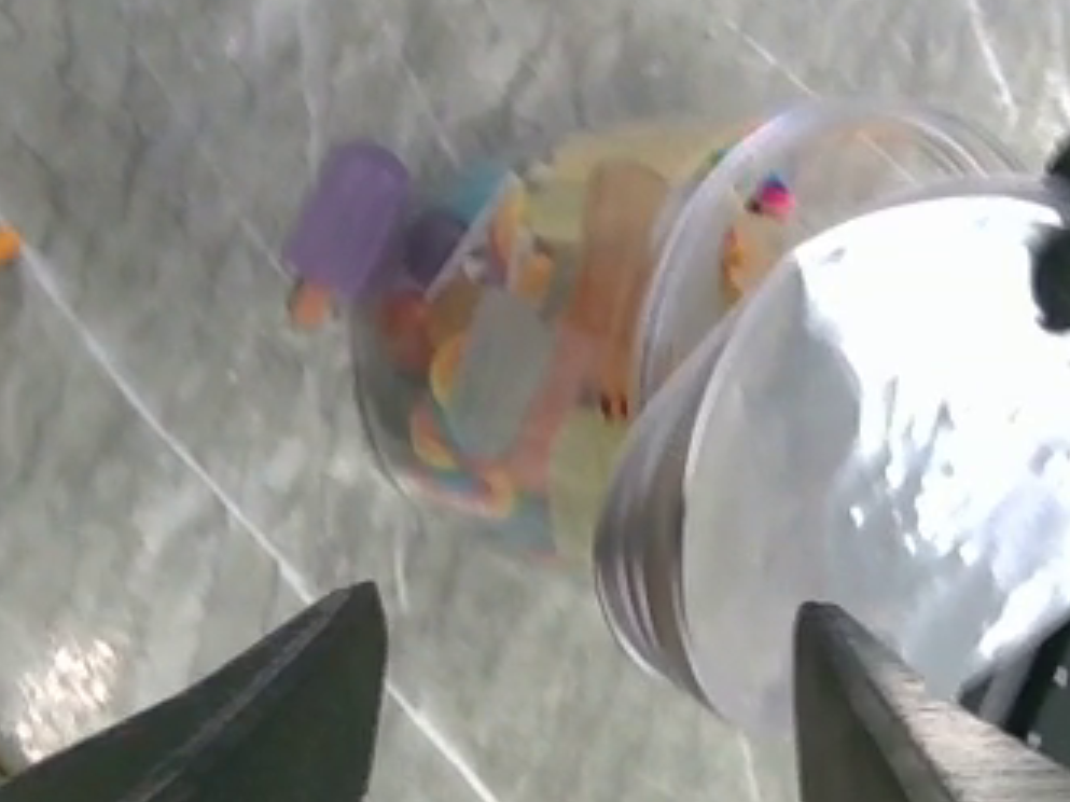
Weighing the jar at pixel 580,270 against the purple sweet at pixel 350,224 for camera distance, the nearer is the jar.
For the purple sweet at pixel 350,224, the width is 0.7in.
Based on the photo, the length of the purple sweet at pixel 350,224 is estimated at 1.1in.
